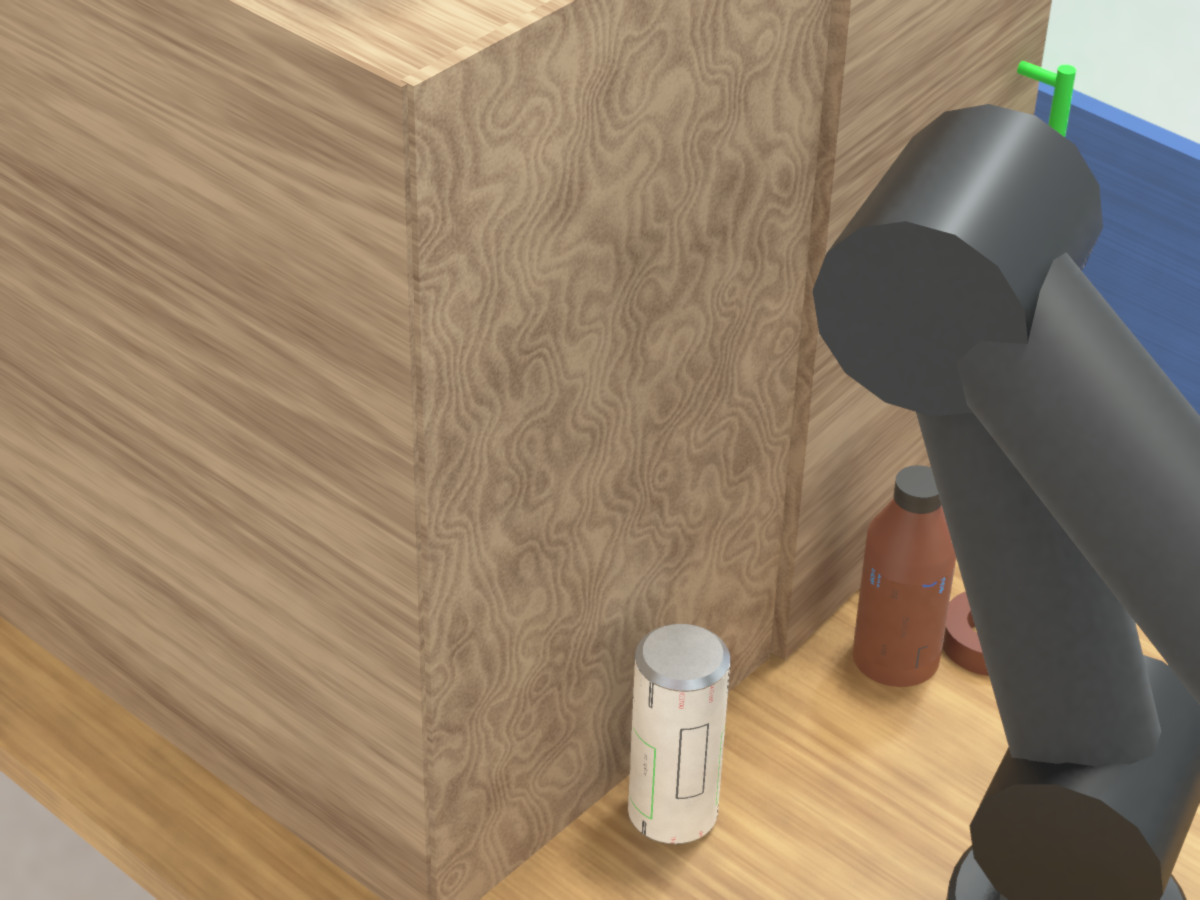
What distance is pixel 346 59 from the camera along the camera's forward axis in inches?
40.72

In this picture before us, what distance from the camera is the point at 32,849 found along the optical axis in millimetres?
2291

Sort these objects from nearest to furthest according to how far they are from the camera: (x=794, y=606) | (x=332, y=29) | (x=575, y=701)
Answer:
(x=332, y=29) < (x=575, y=701) < (x=794, y=606)

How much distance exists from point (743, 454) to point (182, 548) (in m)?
0.321

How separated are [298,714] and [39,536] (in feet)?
0.742

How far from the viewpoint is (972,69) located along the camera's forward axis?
139.8 centimetres

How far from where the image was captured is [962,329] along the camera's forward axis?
1.086 metres

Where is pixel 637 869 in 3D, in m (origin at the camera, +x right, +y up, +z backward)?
(0.022, -0.243, -1.405)

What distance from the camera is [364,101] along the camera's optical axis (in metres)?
1.040

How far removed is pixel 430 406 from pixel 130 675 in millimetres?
424

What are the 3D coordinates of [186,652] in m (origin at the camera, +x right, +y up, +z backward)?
(-0.239, -0.117, -1.402)

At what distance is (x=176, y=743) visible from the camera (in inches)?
57.84

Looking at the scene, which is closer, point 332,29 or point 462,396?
point 332,29

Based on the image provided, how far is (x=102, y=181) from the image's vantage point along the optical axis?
3.992 feet

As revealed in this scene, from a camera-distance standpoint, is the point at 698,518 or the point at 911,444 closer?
the point at 698,518

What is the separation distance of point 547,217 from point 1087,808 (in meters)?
0.404

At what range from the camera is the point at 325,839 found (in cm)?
139.6
